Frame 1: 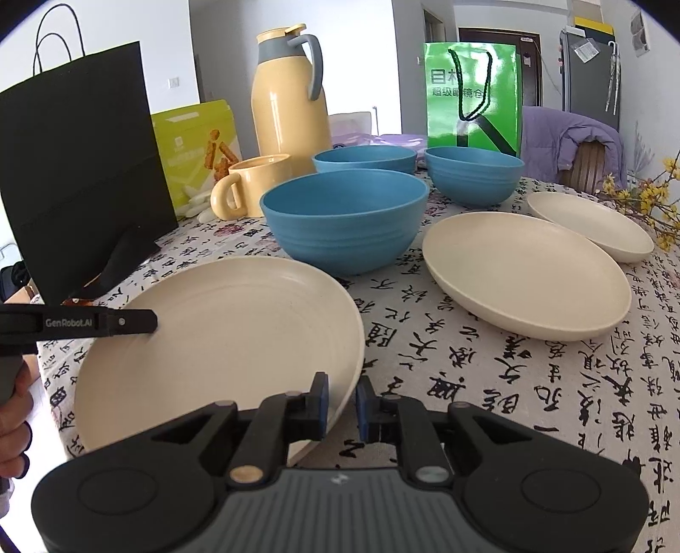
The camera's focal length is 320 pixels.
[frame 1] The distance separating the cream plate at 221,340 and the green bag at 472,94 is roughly fifty-six centimetres.
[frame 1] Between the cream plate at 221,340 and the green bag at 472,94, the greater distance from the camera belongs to the green bag.
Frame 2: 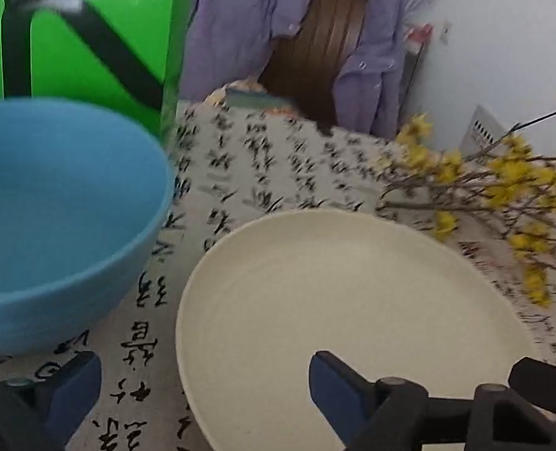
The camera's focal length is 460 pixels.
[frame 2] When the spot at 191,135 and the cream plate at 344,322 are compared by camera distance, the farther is the spot at 191,135.
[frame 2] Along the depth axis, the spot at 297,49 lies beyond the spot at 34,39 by sixty-four centimetres.
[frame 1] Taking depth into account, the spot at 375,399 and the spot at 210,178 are fifty-eight centimetres apart.
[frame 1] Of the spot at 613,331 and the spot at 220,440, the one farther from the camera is the spot at 613,331.
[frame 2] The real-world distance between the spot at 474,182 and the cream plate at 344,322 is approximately nineteen centimetres.
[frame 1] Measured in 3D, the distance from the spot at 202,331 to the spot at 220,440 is fifteen centimetres.
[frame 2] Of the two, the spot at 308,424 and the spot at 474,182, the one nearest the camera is the spot at 308,424.
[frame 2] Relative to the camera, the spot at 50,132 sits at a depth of twenty-two centimetres.
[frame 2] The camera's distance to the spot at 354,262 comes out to twenty-eight centimetres.
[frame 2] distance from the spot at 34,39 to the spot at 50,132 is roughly eight centimetres
